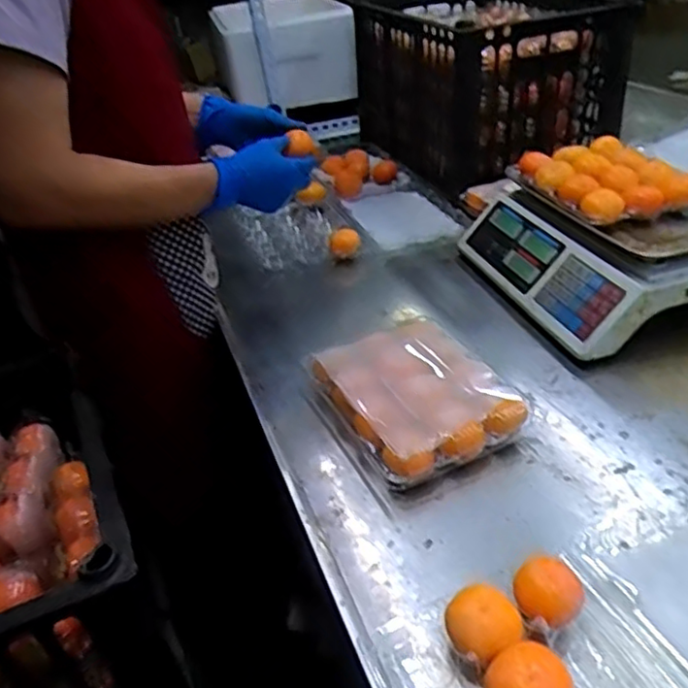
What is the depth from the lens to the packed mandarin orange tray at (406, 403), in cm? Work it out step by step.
Edges: (368, 334), (469, 462)
Physical size across the view ≈ 17.1 cm
Size in pixels = √((469 − 368)² + (462 − 334)²) = 163 px
Focal length ≈ 640 px
Depth = focal length × physical size / size in pixels = 640 × 17.1 / 163 = 67.1 cm
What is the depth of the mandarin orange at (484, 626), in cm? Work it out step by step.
Edges: (457, 592), (502, 651)
Physical size across the view ≈ 5.2 cm
Size in pixels = √((502 − 457)² + (651 − 592)²) = 74 px
Depth = focal length × physical size / size in pixels = 640 × 5.2 / 74 = 45.0 cm
